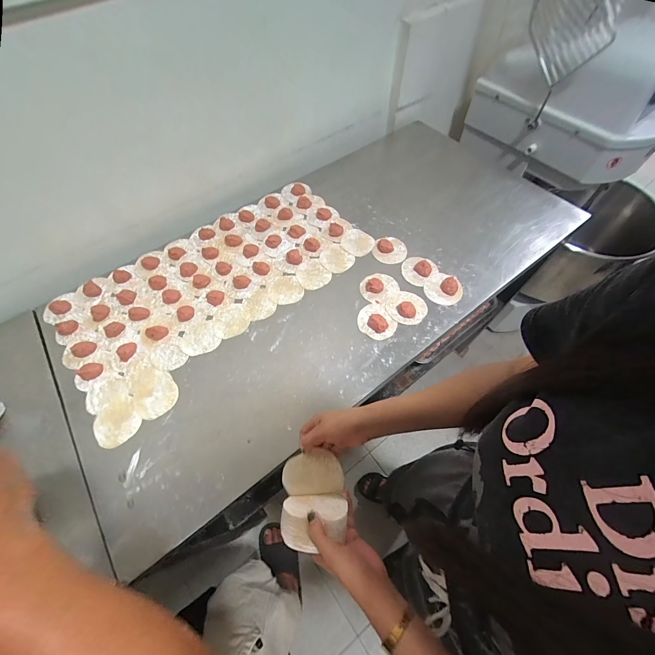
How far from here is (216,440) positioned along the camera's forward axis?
1.676ft

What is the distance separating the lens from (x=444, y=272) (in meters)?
0.666

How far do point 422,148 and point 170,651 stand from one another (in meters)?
1.155

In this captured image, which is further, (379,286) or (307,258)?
(307,258)

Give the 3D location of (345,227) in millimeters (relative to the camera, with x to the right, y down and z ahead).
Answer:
(46, -252, 740)

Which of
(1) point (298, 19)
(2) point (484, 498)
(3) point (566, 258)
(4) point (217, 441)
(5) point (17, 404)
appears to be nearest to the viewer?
(2) point (484, 498)

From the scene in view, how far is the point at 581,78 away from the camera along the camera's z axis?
0.706 metres

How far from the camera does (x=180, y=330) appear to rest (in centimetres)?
61.7

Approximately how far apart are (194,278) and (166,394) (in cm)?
26.6

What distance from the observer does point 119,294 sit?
0.651m

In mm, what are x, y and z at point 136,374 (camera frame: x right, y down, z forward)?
(-370, 91, 569)

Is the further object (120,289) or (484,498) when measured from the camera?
(120,289)

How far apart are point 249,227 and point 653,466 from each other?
0.784 m

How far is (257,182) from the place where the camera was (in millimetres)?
869

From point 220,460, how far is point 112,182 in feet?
2.289

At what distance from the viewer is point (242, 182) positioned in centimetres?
85.3

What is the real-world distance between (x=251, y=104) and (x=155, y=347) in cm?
61.1

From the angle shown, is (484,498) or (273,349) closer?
(484,498)

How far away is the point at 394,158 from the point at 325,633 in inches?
60.92

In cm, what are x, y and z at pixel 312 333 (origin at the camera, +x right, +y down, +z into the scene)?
(-3.0, 1.1, 60.6)

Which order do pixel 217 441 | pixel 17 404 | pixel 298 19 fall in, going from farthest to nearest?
1. pixel 298 19
2. pixel 17 404
3. pixel 217 441

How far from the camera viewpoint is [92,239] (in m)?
0.718

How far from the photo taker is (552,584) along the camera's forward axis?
0.518 ft
